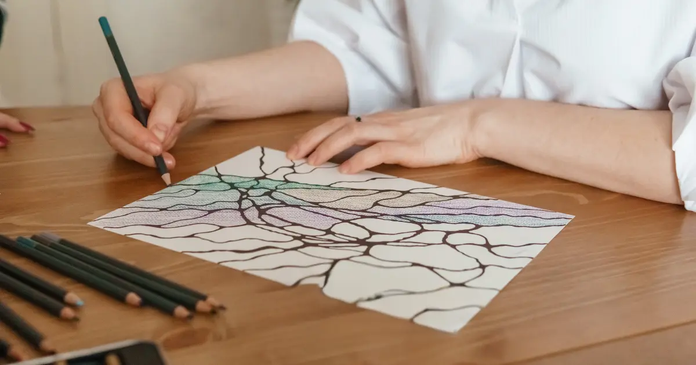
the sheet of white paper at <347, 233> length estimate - 327 millimeters
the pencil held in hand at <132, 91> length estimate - 161 millimeters
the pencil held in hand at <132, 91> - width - 9 millimeters
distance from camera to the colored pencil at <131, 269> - 688 millimeters
